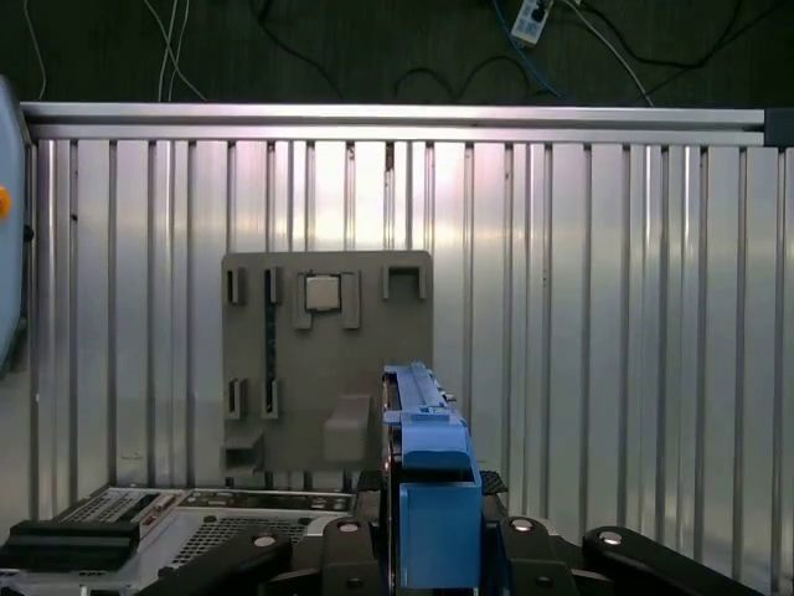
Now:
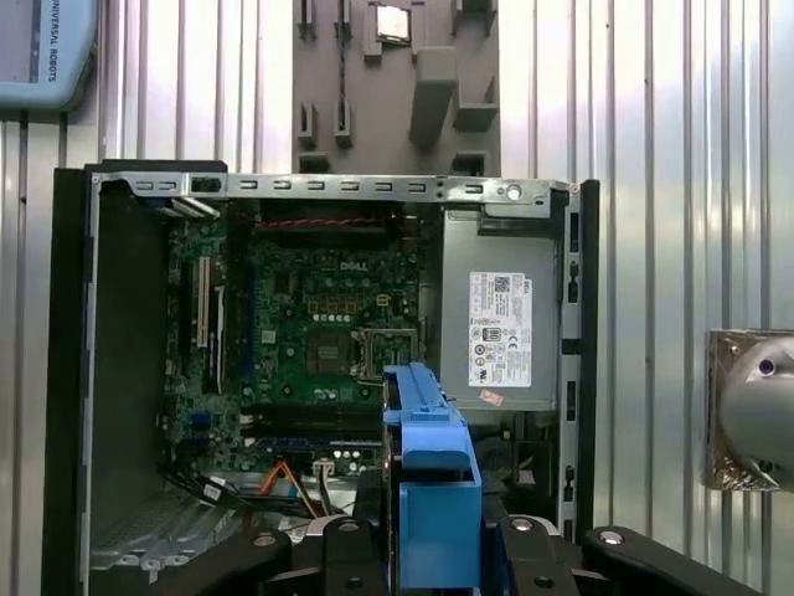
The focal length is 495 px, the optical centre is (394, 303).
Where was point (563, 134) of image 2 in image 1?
[497, 397]
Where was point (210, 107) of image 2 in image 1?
[142, 369]
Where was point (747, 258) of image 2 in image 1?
[679, 519]
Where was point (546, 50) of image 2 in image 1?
[481, 310]
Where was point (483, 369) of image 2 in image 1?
out of view
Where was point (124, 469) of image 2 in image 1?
out of view
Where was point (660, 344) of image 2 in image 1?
out of view
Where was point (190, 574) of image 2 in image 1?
on the gripper
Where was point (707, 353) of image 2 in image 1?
out of view
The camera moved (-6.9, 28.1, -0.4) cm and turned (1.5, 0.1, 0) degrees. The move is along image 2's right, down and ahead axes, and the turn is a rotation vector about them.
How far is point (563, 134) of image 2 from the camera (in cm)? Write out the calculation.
In image 1: (497, 397)
Lens distortion: small
With the camera's turn undone = (497, 397) rotated by (-1.5, -0.1, 0) degrees = (497, 410)
Parallax in y = 410 - 134 = 276 px
Pixels from centre = 410 - 303 = 107 px
Depth = (focal length * move down - pixels from centre * move ahead) / parallax = (495 * 28.1 - 107 * (-0.4)) / 276 = (13909.5 - (-42.8)) / 276 = 13952.3 / 276 = 50.6 cm
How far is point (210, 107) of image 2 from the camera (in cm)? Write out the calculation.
In image 1: (142, 369)
Lens distortion: small
With the camera's turn undone = (142, 369) rotated by (-1.5, -0.1, 0) degrees = (140, 382)
Parallax in y = 382 - 107 = 275 px
Pixels from centre = 382 - 303 = 79 px
Depth = (focal length * move down - pixels from centre * move ahead) / parallax = (495 * 28.1 - 79 * (-0.4)) / 275 = (13909.5 - (-31.6)) / 275 = 13941.1 / 275 = 50.7 cm
